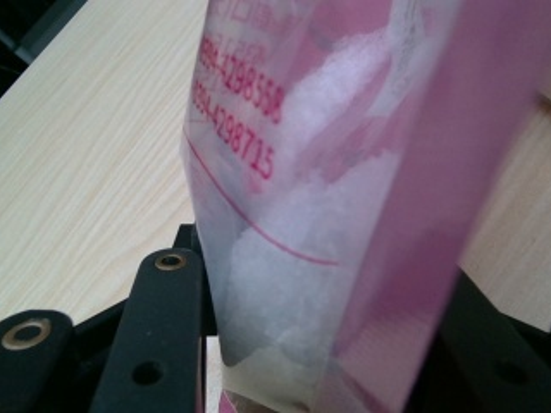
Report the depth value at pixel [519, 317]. 4.2 inches
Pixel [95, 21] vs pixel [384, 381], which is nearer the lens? pixel [384, 381]
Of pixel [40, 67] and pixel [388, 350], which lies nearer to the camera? pixel [388, 350]
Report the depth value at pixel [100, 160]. 9.3 inches
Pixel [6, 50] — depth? 54.2 inches
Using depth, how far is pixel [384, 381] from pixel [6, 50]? 71.1 inches
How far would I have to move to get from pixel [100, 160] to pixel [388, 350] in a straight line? 8.9 inches
